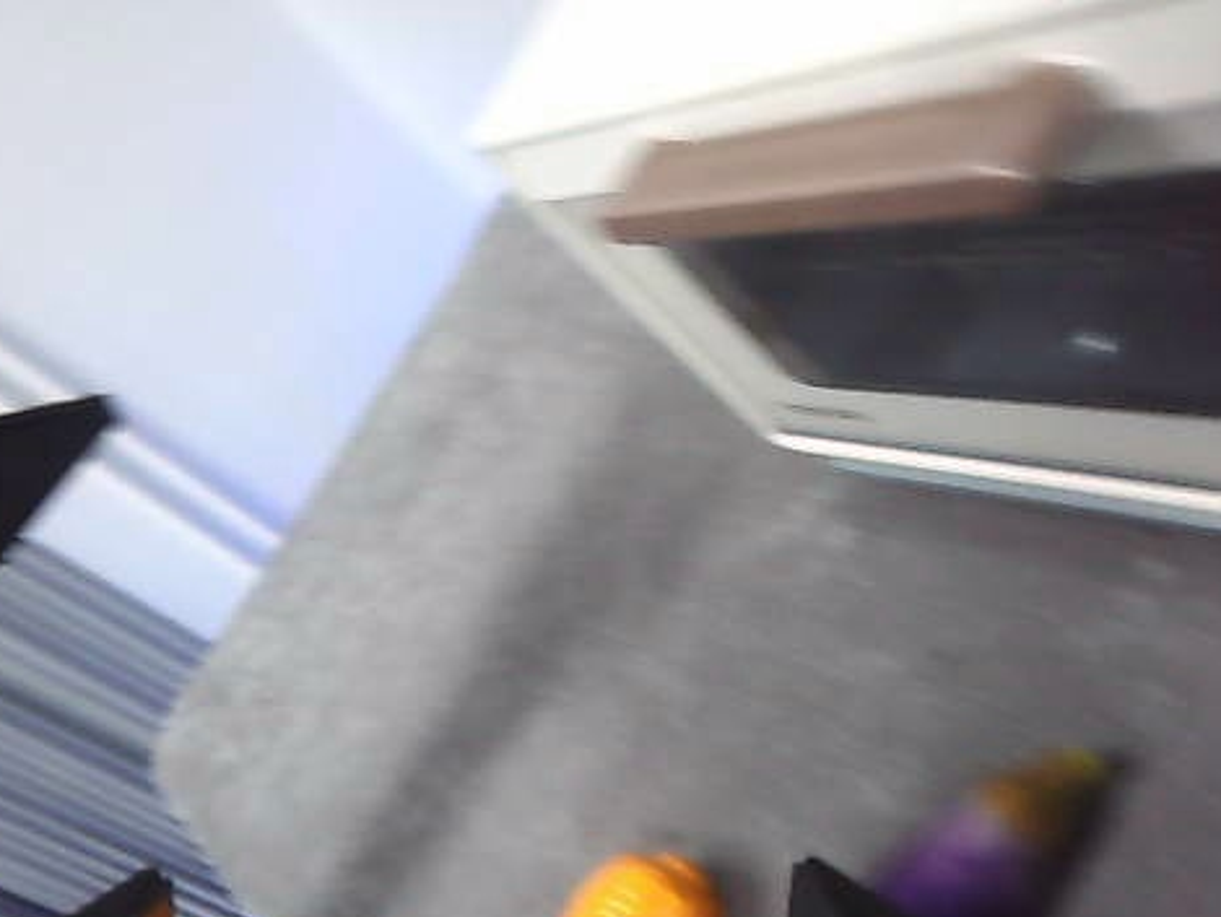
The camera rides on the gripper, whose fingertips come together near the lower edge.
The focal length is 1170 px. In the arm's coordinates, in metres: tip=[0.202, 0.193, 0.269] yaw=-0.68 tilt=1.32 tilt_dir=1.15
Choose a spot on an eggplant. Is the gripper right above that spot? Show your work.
Eggplant: at (941, 871)
Where the gripper would land: below the image
Offset right in the image ≈ -0.027 m
Offset up in the image ≈ 0.131 m
Image right, in the arm's axes = (cos(yaw), sin(yaw)) = (cos(-0.68), sin(-0.68)) = (0.778, -0.629)
Image up, in the arm's axes = (-sin(yaw), cos(yaw)) = (0.629, 0.778)
Move = offset right × image right + offset up × image up = -0.027 × (0.778, -0.629) + 0.131 × (0.629, 0.778) = (0.061, 0.119) m
Target = tip + move = (0.202, 0.193) + (0.061, 0.119) = (0.263, 0.312) m
Distance to move = √(0.061² + 0.119²) = 0.134 m
Lined up (within 0.02 m)? 0.134 ≥ 0.02, so no
